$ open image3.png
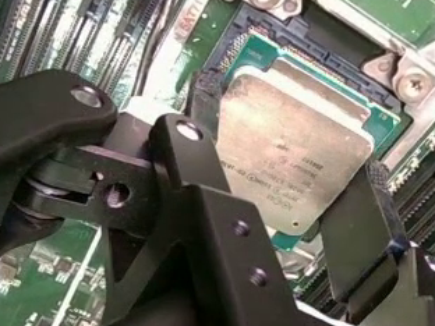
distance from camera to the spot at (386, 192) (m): 0.145
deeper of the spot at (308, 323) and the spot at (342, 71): spot at (342, 71)
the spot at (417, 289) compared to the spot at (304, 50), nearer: spot at (417, 289)
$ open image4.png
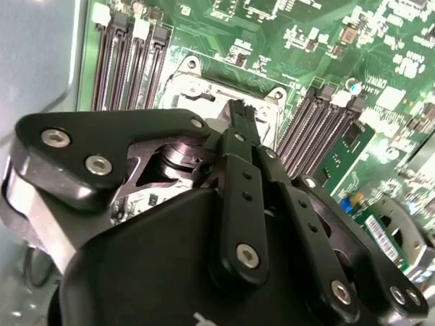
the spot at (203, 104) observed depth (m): 0.173
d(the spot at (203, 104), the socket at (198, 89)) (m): 0.009
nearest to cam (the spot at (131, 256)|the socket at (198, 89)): spot at (131, 256)
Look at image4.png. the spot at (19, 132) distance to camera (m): 0.068
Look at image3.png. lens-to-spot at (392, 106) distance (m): 0.149
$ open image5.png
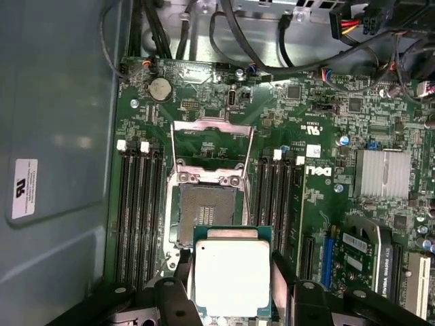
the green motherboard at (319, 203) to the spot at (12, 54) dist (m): 0.244
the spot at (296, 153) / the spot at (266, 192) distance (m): 0.046
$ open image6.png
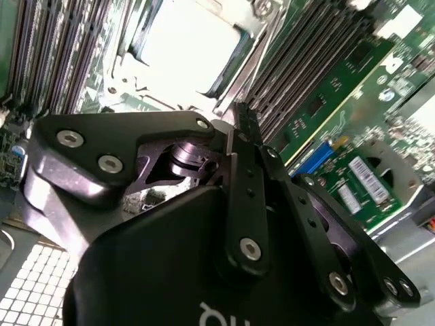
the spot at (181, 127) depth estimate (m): 0.106
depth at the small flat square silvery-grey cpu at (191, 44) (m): 0.139
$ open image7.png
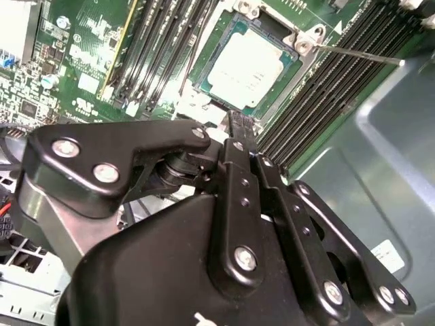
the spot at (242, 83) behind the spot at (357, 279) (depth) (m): 0.095
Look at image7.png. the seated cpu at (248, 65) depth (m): 0.183
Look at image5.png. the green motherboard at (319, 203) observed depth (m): 0.250
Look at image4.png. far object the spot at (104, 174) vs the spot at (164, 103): spot at (164, 103)
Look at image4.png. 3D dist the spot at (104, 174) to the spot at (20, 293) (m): 0.178
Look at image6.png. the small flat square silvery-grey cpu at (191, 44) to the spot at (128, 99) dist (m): 0.053
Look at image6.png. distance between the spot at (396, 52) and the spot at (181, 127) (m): 0.135
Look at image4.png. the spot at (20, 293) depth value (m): 0.188
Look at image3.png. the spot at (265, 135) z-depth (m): 0.146
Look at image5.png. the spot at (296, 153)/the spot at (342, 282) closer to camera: spot at (342, 282)
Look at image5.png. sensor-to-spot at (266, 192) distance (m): 0.246
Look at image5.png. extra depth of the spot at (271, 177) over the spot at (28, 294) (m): 0.096
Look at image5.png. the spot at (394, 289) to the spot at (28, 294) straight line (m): 0.287
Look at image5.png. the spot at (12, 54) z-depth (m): 0.121
